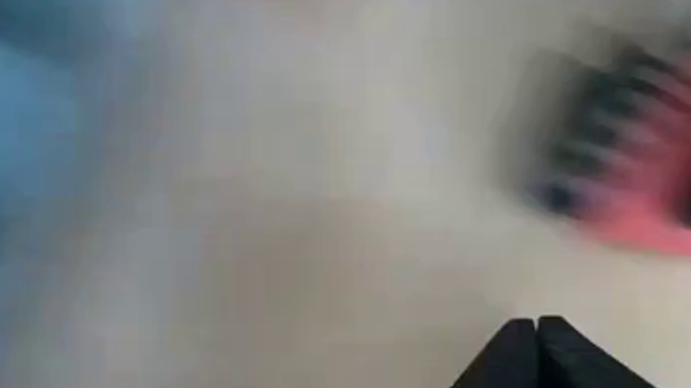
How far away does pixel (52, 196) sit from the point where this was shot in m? 0.106 metres
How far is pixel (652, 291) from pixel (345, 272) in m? 0.059 metres
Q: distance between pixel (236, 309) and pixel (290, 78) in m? 0.039 metres
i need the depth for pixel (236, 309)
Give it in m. 0.105 metres
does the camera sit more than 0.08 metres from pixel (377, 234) Yes
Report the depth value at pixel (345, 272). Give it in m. 0.108 metres
